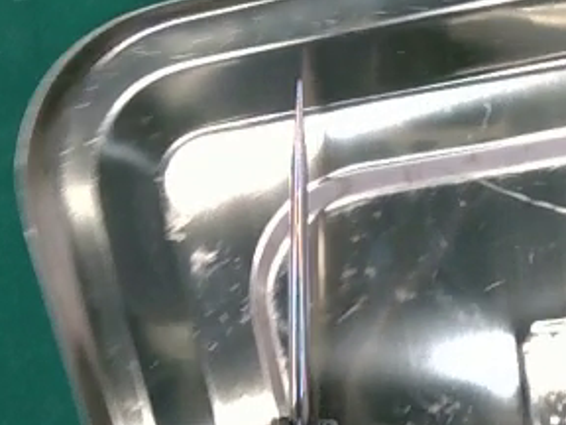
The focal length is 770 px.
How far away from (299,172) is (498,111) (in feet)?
0.125

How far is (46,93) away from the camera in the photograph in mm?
141

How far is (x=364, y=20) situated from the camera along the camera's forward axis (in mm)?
140

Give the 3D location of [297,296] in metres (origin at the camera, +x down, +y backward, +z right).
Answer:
(0.016, -0.148, 0.003)

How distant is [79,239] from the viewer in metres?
0.150

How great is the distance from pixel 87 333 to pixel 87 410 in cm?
1.5

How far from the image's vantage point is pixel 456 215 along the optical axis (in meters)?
0.143

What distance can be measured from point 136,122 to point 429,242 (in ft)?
0.195

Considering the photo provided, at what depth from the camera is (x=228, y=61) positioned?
0.144 meters

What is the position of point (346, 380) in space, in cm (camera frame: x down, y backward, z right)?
(3.4, -15.2, 1.3)

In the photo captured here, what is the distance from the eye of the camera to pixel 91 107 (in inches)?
5.75

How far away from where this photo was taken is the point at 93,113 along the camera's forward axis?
0.147 metres

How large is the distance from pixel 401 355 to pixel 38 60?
0.090 m

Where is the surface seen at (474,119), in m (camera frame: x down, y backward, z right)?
(-0.017, -0.140, 0.035)

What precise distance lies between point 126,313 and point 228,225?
27 millimetres

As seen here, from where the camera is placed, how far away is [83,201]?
0.149 metres

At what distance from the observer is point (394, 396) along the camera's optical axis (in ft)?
0.493
